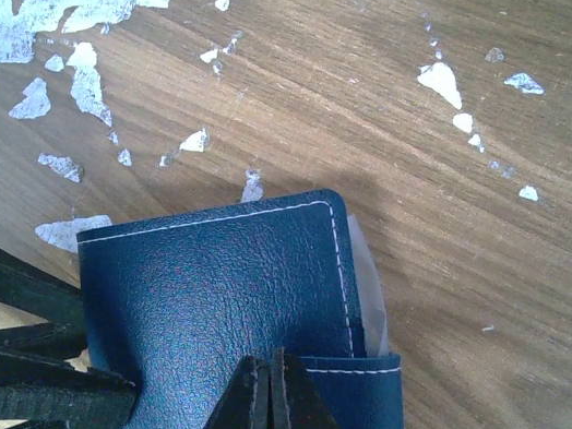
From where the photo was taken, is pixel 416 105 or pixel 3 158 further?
pixel 3 158

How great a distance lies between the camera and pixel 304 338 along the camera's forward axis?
9.9cm

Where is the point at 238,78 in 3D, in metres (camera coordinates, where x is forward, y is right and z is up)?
(0.127, -0.014, 0.040)

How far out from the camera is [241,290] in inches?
4.06

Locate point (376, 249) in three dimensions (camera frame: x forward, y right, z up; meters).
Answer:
(0.114, 0.024, -0.009)

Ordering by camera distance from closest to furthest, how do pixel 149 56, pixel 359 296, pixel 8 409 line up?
pixel 8 409 → pixel 359 296 → pixel 149 56

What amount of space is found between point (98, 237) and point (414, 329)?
0.287 feet

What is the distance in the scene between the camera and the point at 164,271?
0.108m

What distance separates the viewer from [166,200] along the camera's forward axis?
0.131m

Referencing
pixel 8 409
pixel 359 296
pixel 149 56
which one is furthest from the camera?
pixel 149 56

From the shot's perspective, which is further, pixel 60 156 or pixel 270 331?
pixel 60 156

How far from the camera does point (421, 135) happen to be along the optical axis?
0.113 metres

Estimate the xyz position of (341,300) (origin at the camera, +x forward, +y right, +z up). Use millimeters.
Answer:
(98, 13, -20)

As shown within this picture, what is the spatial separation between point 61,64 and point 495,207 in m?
0.143

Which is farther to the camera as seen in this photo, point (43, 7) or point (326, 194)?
point (43, 7)

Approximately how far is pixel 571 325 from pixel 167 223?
0.101 m

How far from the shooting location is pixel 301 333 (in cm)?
10.0

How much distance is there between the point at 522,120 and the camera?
0.350 feet

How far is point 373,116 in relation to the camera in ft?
0.381

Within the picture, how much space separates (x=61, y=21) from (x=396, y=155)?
0.122 m

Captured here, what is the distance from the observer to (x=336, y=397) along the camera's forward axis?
96 millimetres

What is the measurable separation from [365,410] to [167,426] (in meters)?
0.050
